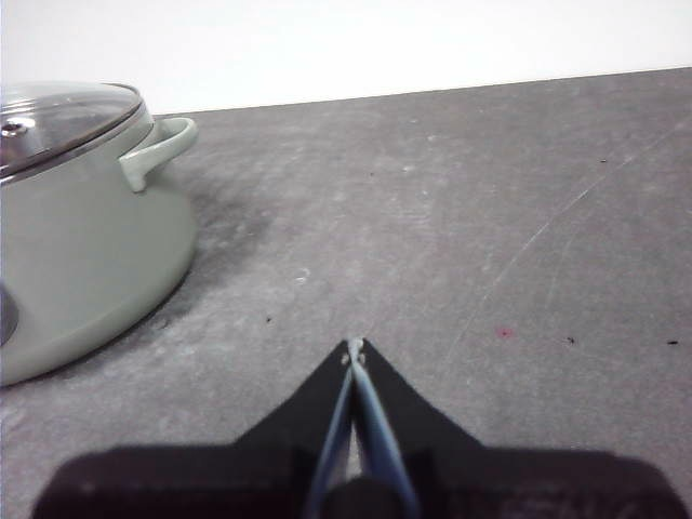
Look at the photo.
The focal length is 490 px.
Operator: the depth at pixel (555, 58)?
a) 424 mm b) 166 mm c) 678 mm d) 265 mm
Robot: c
Operator: camera to pixel (88, 38) distance pls
a) 802 mm b) 1441 mm
Robot: a
Operator: Can you tell how far pixel (535, 293) is from the camera?
a) 475 mm b) 322 mm
Robot: b
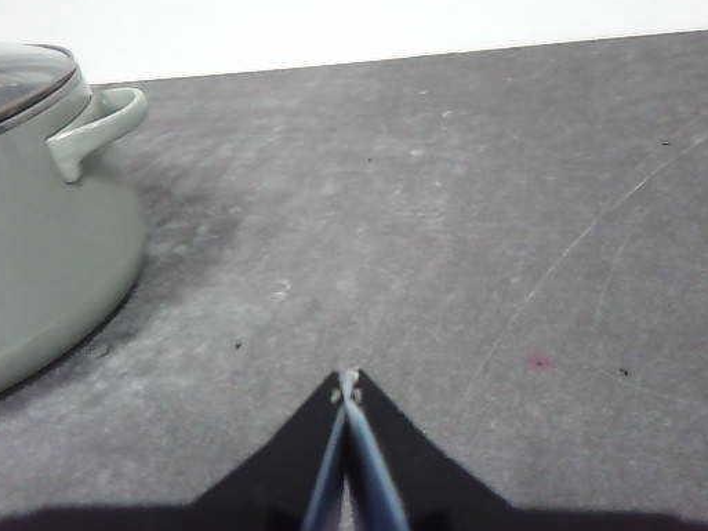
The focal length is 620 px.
Operator: the depth at pixel (458, 454)?
a) 402 mm b) 169 mm c) 619 mm d) 261 mm
Robot: d
Operator: camera to pixel (122, 493) distance pls
a) 797 mm b) 385 mm c) 554 mm d) 268 mm
Robot: d
Operator: Can you tell how far pixel (10, 284) is from the camera?
a) 295 mm b) 616 mm c) 142 mm d) 68 mm
Robot: a
